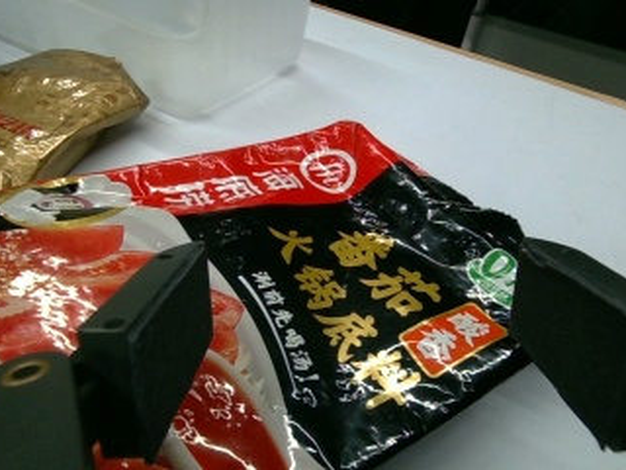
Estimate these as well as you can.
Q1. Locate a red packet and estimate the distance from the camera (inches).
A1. [304, 294], 5.6 in

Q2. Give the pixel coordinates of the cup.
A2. Not in view.

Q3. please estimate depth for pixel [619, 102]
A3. Roughly 15.7 in.

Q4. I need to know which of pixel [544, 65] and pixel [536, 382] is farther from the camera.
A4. Pixel [544, 65].

